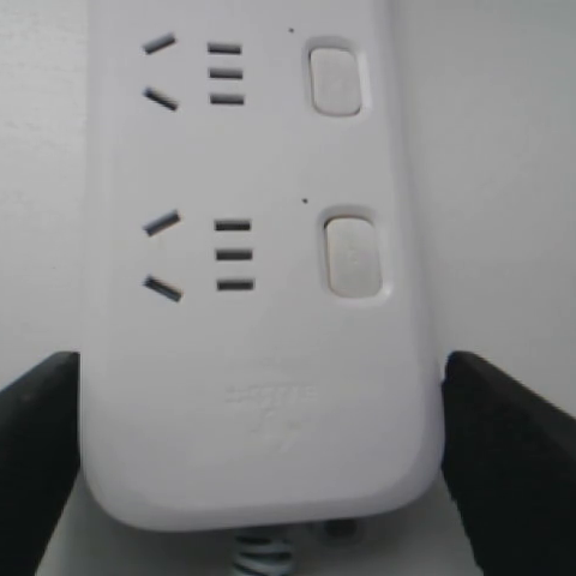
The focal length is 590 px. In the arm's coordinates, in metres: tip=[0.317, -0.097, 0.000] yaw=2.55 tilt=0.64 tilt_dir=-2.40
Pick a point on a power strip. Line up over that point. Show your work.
Power strip: at (261, 377)
Spot straight below the gripper: (268, 418)
Offset right in the picture ≈ -0.003 m
Offset up in the picture ≈ 0.008 m
Picture right, in the arm's axes = (cos(yaw), sin(yaw)) = (cos(2.55), sin(2.55)) = (-0.830, 0.558)
Picture up, in the arm's axes = (-sin(yaw), cos(yaw)) = (-0.558, -0.830)
Move = offset right * picture right + offset up * picture up = -0.003 * (-0.830, 0.558) + 0.008 * (-0.558, -0.830) = (-0.002, -0.008) m
Target = tip + move = (0.317, -0.097) + (-0.002, -0.008) = (0.315, -0.105) m
Length of the move = sqrt((-0.002)^2 + (-0.008)^2) = 0.008 m
Lined up before moving (within 0.02 m)? 0.008 < 0.02, so yes
